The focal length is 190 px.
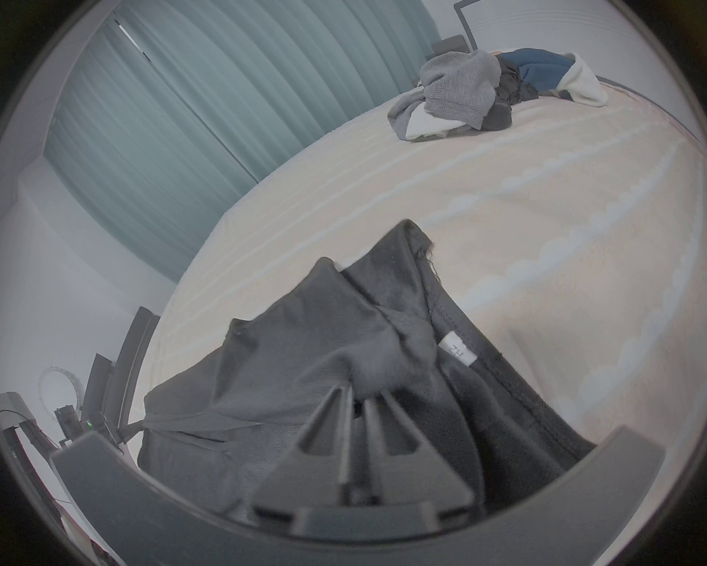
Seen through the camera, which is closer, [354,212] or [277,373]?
[277,373]

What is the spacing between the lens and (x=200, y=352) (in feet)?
0.758

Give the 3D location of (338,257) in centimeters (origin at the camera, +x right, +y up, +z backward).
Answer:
(-1.4, 2.5, -18.2)

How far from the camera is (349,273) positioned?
143mm

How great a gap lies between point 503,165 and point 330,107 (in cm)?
136.2

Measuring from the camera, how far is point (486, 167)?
15.0 centimetres

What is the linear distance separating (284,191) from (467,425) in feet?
1.861

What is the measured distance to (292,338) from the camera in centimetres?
13.4

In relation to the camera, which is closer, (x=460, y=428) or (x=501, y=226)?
(x=460, y=428)

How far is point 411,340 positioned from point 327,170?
0.408m

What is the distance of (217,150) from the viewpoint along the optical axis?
1001mm

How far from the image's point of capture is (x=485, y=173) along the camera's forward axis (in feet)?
0.481

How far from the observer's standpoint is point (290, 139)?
3.540ft

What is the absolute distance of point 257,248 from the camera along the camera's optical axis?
31.7 cm

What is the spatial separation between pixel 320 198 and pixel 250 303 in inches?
7.71

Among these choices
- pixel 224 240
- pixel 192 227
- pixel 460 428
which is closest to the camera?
pixel 460 428

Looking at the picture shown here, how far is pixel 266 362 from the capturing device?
132mm

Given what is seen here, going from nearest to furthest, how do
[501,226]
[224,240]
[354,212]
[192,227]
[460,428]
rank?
1. [460,428]
2. [501,226]
3. [354,212]
4. [224,240]
5. [192,227]

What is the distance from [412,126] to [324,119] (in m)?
1.194

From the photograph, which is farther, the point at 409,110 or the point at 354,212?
the point at 409,110

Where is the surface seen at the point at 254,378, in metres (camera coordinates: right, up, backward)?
(-0.075, -0.072, -0.126)

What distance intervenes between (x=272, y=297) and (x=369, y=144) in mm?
376

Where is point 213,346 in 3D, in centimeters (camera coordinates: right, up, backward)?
(-19.1, -8.6, -21.8)
